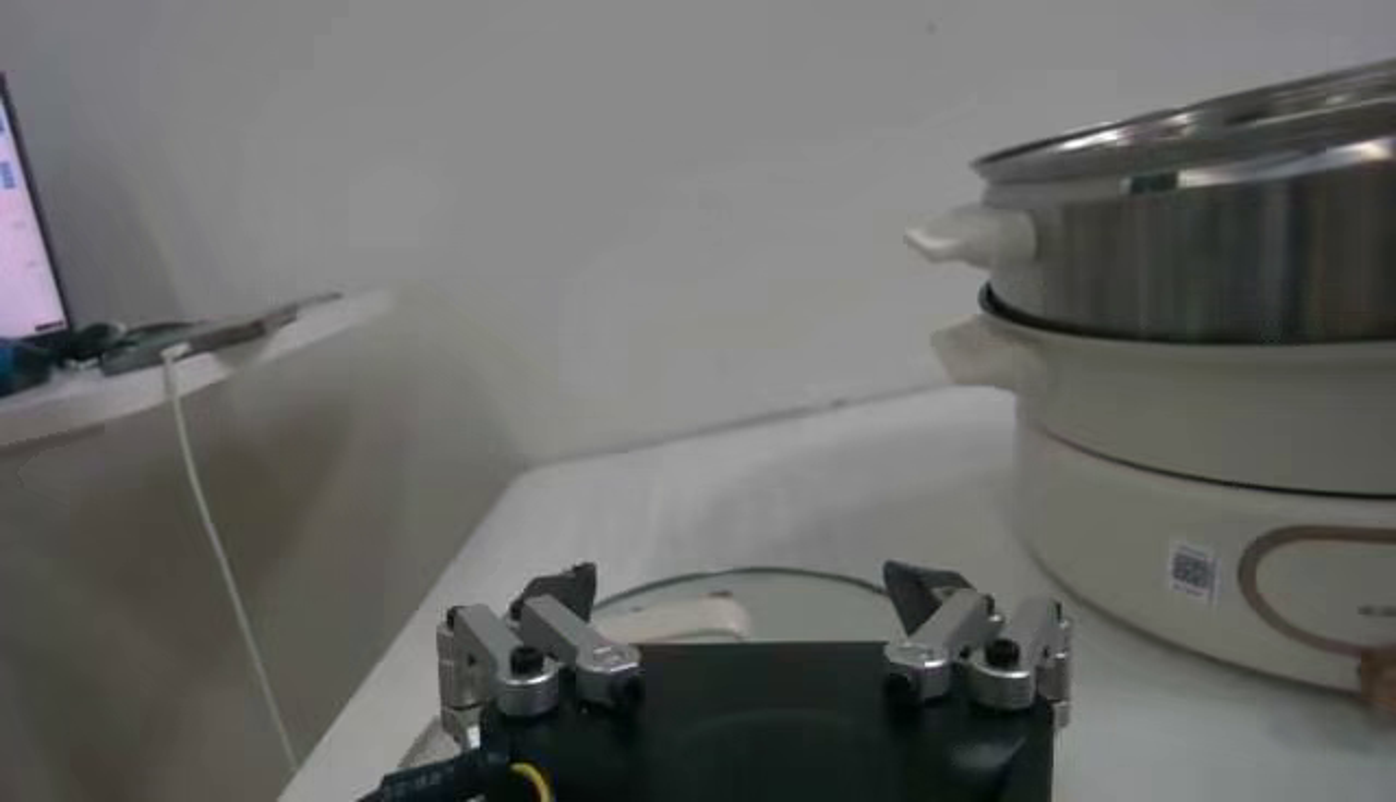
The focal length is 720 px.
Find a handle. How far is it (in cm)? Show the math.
Pixel: (976, 234)
Endpoints: (906, 236), (1035, 236)
Apparent span = 1035 - 906 = 129 px
Physical span ~ 5.9 cm
Distance = focal length * physical span / apparent span = 720 * 5.9 / 129 = 32.9 cm
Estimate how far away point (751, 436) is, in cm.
69.8
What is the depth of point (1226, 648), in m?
0.278
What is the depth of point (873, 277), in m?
0.684
